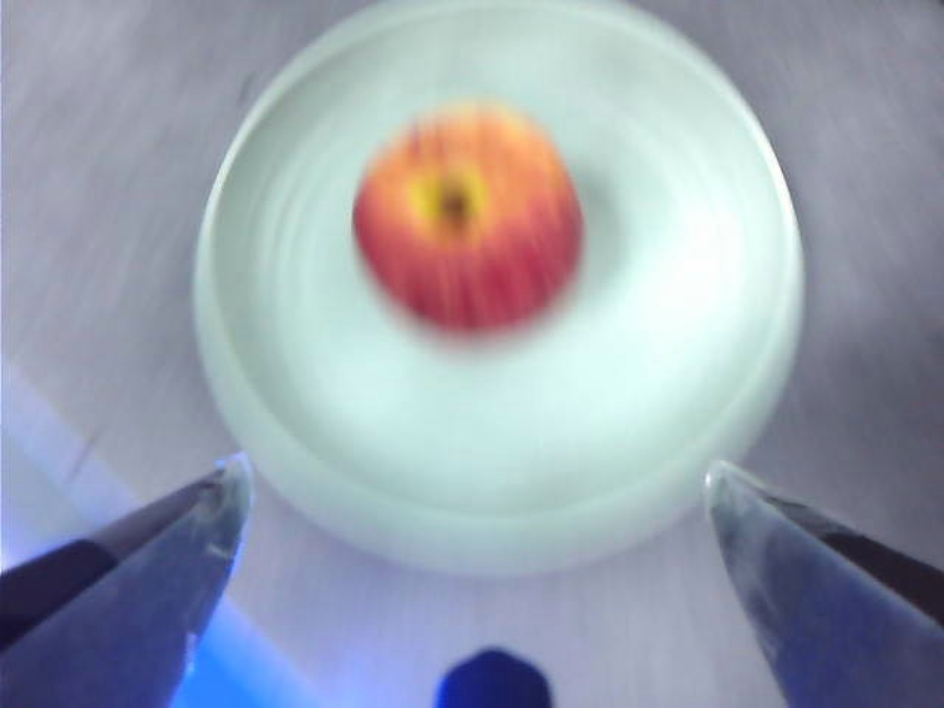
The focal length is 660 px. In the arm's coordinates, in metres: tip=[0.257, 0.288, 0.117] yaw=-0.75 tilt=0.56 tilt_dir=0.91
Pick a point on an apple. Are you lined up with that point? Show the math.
Apple: pixel (468, 216)
Spot straight below the gripper: (496, 477)
Gap right in the picture ≈ -0.007 m
Gap up in the picture ≈ 0.070 m
Picture right, in the arm's axes = (cos(yaw), sin(yaw)) = (cos(-0.75), sin(-0.75)) = (0.732, -0.682)
Picture up, in the arm's axes = (-sin(yaw), cos(yaw)) = (0.682, 0.732)
Move = gap right · picture right + gap up · picture up = -0.007 · (0.732, -0.682) + 0.070 · (0.682, 0.732) = (0.043, 0.056) m
Target = tip + move = (0.257, 0.288) + (0.043, 0.056) = (0.300, 0.344) m
Length of the move = √(0.043² + 0.056²) = 0.071 m
Lined up (within 0.02 m)? 0.071 ≥ 0.02, so no
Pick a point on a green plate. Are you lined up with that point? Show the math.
Green plate: pixel (649, 444)
Spot straight below the gripper: (496, 477)
Gap right in the picture ≈ 0.053 m
Gap up in the picture ≈ 0.012 m
Picture right, in the arm's axes = (cos(yaw), sin(yaw)) = (cos(-0.75), sin(-0.75)) = (0.732, -0.682)
Picture up, in the arm's axes = (-sin(yaw), cos(yaw)) = (0.682, 0.732)
Move = gap right · picture right + gap up · picture up = 0.053 · (0.732, -0.682) + 0.012 · (0.682, 0.732) = (0.047, -0.027) m
Target = tip + move = (0.257, 0.288) + (0.047, -0.027) = (0.304, 0.261) m
Length of the move = √(0.047² + (-0.027)²) = 0.054 m
Lined up (within 0.02 m)? 0.054 ≥ 0.02, so no
